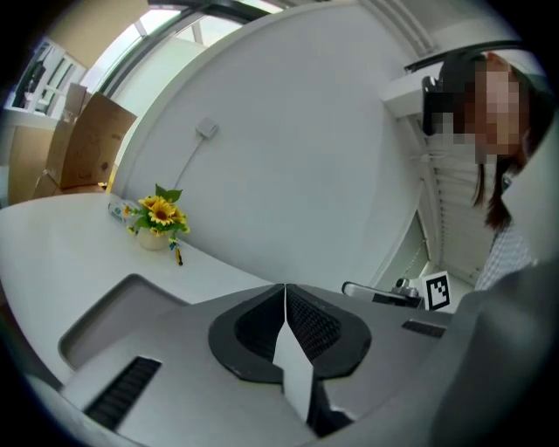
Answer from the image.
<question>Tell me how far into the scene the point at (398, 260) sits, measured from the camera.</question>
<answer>Roughly 137.4 cm from the viewpoint.</answer>
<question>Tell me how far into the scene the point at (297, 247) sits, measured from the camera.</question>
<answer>Roughly 81.2 cm from the viewpoint.</answer>
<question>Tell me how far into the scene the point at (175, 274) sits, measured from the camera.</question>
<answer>Roughly 33.2 cm from the viewpoint.</answer>
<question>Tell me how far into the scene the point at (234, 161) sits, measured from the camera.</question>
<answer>Roughly 59.0 cm from the viewpoint.</answer>
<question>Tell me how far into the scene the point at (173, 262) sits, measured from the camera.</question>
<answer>Roughly 36.8 cm from the viewpoint.</answer>
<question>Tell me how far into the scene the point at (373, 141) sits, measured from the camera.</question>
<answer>Roughly 78.0 cm from the viewpoint.</answer>
